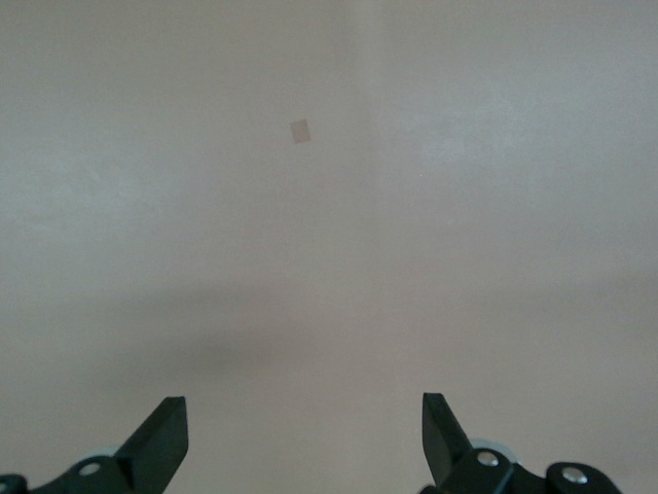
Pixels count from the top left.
Question: Camera distance of the surface at 353,200? Reply in plain English.
Answer: From the lens, the surface at 353,200 is about 22.2 in away.

Question: Find the distance between the surface at 471,162 and the camera. Reply in plain English.
Answer: Along the camera's viewing axis, the surface at 471,162 is 22.0 in out.

Question: please estimate depth for the surface at 405,352
Reply in plain English.
Answer: The surface at 405,352 appears at a camera distance of 23.3 in.

Question: Camera distance of the surface at 405,22? Reply in plain English.
Answer: The camera's distance to the surface at 405,22 comes out to 21.1 in.

Question: Guess how far the surface at 362,258 is from the lens. Reply in plain English.
Answer: The estimated depth of the surface at 362,258 from the camera is 22.6 in.

